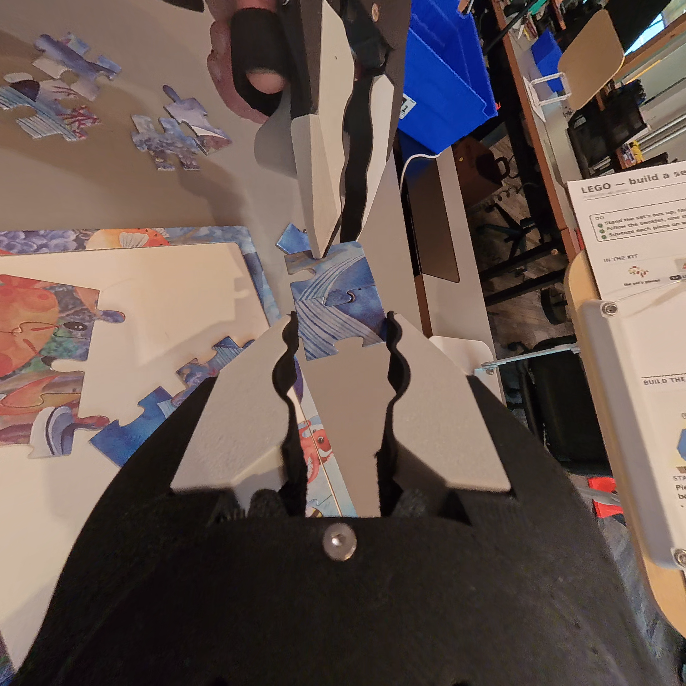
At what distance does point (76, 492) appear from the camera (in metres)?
0.164

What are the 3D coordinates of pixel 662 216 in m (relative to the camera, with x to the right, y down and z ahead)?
(0.303, -0.120, 0.273)

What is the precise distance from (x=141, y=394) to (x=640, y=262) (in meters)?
0.433

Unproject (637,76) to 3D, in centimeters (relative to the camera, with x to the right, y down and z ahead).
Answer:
(464.7, -419.6, 454.0)

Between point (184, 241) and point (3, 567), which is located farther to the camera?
point (184, 241)

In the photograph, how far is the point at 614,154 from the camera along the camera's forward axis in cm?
292.2

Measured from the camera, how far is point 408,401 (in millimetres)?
83

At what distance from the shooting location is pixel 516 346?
2138 mm

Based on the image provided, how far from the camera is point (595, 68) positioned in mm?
1332

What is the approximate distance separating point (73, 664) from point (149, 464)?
0.107ft

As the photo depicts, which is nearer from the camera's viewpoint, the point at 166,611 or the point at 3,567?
the point at 166,611

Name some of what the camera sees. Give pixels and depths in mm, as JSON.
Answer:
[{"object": "stand", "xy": [631, 297], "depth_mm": 262}, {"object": "puzzle tray", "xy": [167, 297], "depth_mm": 214}]

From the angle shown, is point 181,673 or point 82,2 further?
point 82,2

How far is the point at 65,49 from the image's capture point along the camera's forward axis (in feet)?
0.696

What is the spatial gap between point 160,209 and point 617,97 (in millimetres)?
4588

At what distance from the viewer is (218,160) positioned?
264mm

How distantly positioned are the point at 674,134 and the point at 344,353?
7624 millimetres

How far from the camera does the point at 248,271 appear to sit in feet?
0.843
